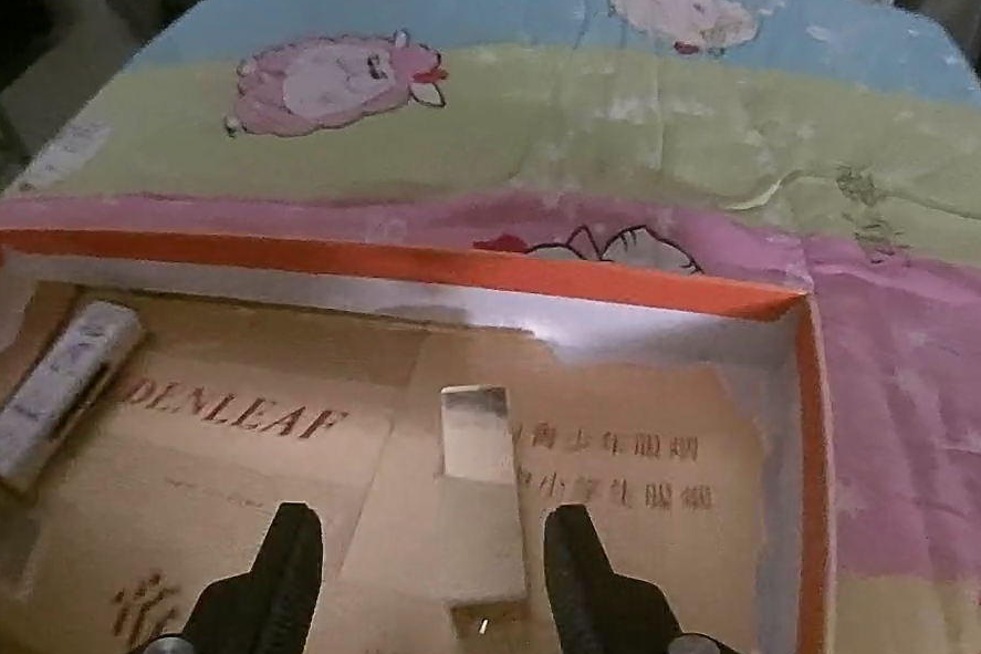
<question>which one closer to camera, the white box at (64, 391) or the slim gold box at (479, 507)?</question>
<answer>the slim gold box</answer>
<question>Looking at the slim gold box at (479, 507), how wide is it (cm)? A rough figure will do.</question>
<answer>2cm</answer>
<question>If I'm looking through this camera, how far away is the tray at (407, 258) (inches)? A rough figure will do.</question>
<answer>8in</answer>
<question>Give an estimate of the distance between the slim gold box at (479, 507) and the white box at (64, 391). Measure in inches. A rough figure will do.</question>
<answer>6in</answer>
